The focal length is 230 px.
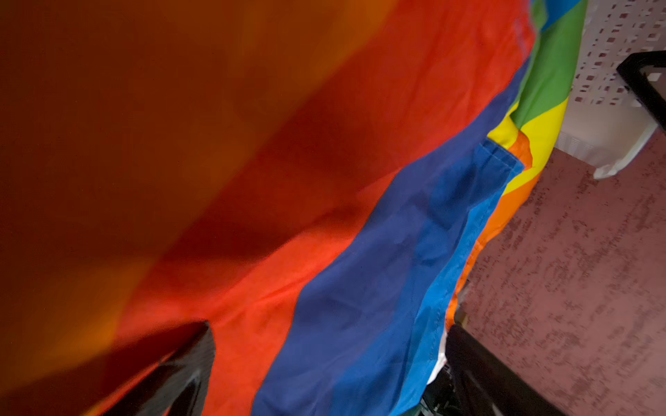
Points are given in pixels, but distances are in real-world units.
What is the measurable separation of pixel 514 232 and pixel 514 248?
0.039 metres

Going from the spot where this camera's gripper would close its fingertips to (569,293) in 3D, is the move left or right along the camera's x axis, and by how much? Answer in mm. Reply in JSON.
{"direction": "right", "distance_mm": 530}

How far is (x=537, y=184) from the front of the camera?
1.733ft

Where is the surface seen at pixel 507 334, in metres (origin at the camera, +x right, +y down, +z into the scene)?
(0.468, 0.315, 0.615)

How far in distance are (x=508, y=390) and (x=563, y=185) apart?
24.88 inches

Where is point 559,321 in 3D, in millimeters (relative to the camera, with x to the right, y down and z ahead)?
(526, 247, 536)

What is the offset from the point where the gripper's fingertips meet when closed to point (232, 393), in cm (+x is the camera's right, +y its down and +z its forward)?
(-4.7, 3.5, 2.1)

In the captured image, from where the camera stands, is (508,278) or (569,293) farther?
(508,278)

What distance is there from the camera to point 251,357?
116mm

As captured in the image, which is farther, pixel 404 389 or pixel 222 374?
pixel 404 389

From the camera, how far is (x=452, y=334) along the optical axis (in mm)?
91

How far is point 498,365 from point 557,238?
0.634 meters

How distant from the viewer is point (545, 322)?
1.818ft

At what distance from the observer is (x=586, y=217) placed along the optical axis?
48.2cm

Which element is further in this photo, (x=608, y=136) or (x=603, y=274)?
(x=603, y=274)

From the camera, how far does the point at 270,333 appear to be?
11.9 centimetres

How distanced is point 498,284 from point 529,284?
66 mm

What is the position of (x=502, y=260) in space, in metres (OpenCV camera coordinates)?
(0.441, 0.129, 0.599)

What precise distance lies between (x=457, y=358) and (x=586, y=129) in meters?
0.331

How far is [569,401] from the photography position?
545mm

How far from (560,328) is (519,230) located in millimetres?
222

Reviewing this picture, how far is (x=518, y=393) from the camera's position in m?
0.062

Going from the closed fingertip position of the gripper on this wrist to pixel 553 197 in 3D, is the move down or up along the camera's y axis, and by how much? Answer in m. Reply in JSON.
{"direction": "up", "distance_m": 0.069}

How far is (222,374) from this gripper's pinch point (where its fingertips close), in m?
0.055

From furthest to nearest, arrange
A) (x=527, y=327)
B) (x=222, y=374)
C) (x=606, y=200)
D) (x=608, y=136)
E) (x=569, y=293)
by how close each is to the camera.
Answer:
1. (x=527, y=327)
2. (x=569, y=293)
3. (x=606, y=200)
4. (x=608, y=136)
5. (x=222, y=374)

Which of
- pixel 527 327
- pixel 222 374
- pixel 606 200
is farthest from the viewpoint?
pixel 527 327

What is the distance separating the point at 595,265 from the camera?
0.482 meters
